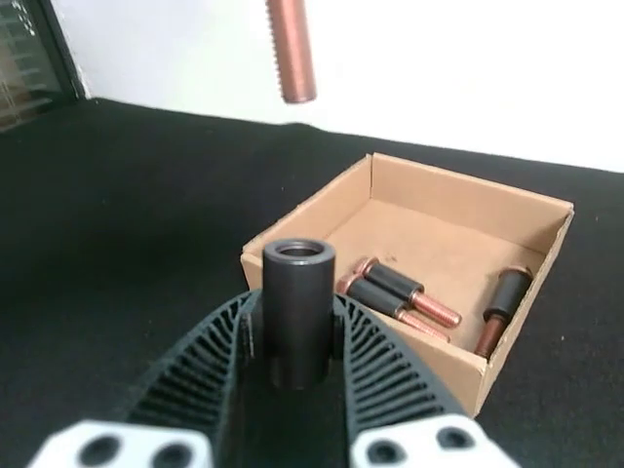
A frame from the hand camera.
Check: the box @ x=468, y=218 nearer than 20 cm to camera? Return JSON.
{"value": false}
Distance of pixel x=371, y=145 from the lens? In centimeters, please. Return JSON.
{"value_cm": 49}
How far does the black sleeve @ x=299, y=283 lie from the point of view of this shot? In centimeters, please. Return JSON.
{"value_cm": 11}
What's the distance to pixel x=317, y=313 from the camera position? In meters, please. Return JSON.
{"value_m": 0.12}
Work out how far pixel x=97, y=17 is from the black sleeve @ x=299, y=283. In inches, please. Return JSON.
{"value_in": 26}
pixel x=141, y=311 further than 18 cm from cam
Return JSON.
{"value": true}
